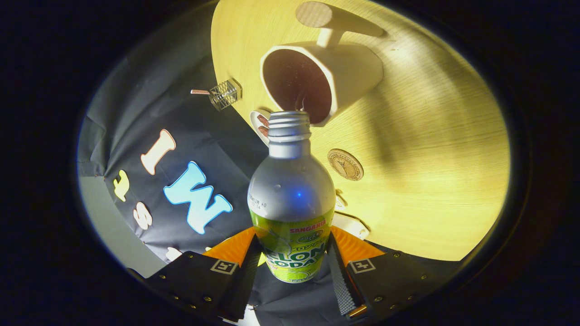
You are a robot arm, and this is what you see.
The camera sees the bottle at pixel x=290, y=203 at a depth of 8.3 cm.
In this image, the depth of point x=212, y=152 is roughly 67.4 cm.
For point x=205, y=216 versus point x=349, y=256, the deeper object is point x=205, y=216.
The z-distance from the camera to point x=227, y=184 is 68.0 cm.
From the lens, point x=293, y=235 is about 8.9 cm away.
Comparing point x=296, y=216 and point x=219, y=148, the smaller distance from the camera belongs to point x=296, y=216.
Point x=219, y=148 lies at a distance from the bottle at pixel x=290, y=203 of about 72.6 cm.
